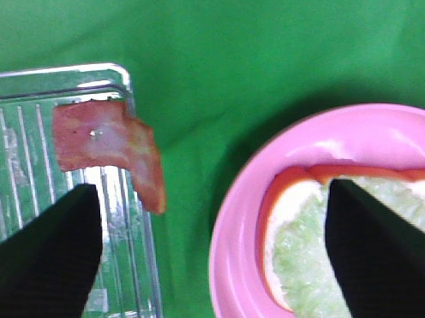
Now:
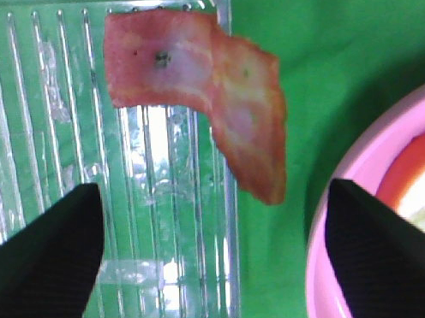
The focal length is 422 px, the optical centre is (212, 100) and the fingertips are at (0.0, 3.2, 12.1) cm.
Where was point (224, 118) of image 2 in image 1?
[134, 168]
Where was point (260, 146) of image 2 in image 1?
[150, 180]
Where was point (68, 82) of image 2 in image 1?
[26, 156]
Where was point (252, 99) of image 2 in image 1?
[143, 153]
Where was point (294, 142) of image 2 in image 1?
[194, 185]
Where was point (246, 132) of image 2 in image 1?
[143, 173]
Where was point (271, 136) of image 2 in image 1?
[154, 172]
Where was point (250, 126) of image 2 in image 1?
[144, 168]
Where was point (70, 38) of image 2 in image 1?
[27, 125]
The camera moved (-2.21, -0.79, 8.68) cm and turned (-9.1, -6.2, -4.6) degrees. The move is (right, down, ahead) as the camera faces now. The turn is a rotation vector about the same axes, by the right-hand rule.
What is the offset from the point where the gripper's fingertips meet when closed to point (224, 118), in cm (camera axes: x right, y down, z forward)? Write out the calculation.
Match in image 1: (134, 168)
Lens distortion: small
Corrected for the turn = (134, 168) rotated by (9.1, 6.2, 4.6) degrees = (179, 95)
Disparity in x = 179 - 224 = -45 px
Pixels from centre = 179 - 212 = -33 px
Depth = (focal length × move right - pixels from centre × move ahead) / disparity = (422 × (-2.21) - (-33) × 8.68) / (-45) = (-932.62 - (-286.44)) / (-45) = -646.18 / (-45) = 14.4 cm
Right of the camera = (x - centre x) × depth / focal length = (224 - 212) × 14.4 / 422 = 0.4 cm
Down from the camera = (y - centre y) × depth / focal length = (118 - 100) × 14.4 / 422 = 0.6 cm
From the fingertips = (right, down, depth) - fingertips = (0.4, 0.6, 14.4) - (0.0, 3.2, 12.1) = (0.4, -2.6, 2.3) cm
Is that point where the fingertips would close? no
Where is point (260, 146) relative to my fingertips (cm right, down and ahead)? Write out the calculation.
Match in image 1: (150, 180)
Lens distortion: small
Corrected for the turn = (150, 180) rotated by (9.1, 6.2, 4.6) degrees = (193, 108)
Disparity in x = 193 - 260 = -67 px
Pixels from centre = 193 - 212 = -19 px
Depth = (focal length × move right - pixels from centre × move ahead) / disparity = (422 × (-2.21) - (-19) × 8.68) / (-67) = (-932.62 - (-164.92)) / (-67) = -767.7 / (-67) = 11.5 cm
Right of the camera = (x - centre x) × depth / focal length = (260 - 212) × 11.5 / 422 = 1.3 cm
Down from the camera = (y - centre y) × depth / focal length = (146 - 100) × 11.5 / 422 = 1.3 cm
From the fingertips = (right, down, depth) - fingertips = (1.3, 1.3, 11.5) - (0.0, 3.2, 12.1) = (1.3, -1.9, -0.6) cm
Is that point where the fingertips would close? no
